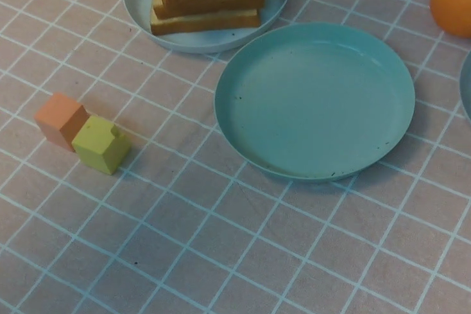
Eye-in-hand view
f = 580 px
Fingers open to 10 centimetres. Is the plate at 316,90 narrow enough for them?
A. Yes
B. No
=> B. No
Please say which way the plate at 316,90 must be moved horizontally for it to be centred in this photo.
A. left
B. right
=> A. left
